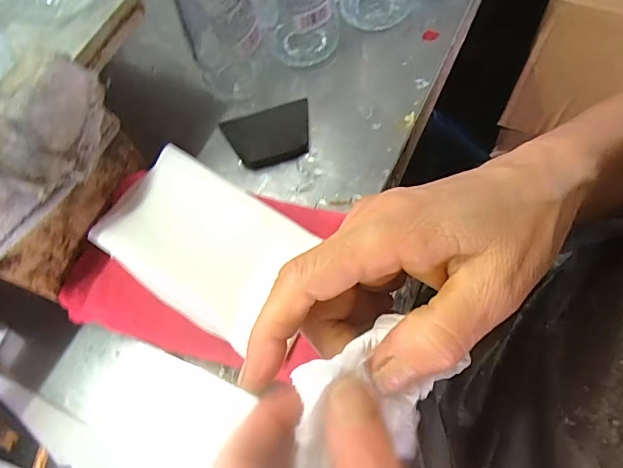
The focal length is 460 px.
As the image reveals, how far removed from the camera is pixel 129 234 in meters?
0.30

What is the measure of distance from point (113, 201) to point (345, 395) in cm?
24.9

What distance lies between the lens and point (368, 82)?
408mm

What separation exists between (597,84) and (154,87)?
0.53 meters

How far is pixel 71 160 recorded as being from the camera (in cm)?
27.7

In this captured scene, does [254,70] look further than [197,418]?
Yes

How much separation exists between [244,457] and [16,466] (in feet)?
0.81

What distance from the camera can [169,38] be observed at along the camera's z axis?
0.46 m

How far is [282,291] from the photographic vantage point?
15.8cm

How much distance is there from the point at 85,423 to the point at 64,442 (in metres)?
0.02

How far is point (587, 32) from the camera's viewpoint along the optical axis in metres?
0.52

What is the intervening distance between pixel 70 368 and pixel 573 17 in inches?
23.89

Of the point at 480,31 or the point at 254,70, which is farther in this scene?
the point at 480,31

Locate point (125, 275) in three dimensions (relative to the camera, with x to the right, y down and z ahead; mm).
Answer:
(-118, 26, 292)

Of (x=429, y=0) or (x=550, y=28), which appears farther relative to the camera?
(x=550, y=28)

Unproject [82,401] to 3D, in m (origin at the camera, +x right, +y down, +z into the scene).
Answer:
(-0.160, 0.117, 0.321)

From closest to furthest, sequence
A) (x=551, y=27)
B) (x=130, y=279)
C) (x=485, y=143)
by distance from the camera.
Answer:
(x=130, y=279) < (x=551, y=27) < (x=485, y=143)

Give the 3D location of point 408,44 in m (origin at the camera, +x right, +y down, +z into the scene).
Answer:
(0.089, -0.174, 0.422)

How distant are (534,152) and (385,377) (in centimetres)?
11.7

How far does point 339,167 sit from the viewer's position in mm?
377

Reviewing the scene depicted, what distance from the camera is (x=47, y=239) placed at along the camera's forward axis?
0.29 metres

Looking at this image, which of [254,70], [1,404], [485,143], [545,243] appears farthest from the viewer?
[485,143]

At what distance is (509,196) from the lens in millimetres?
168
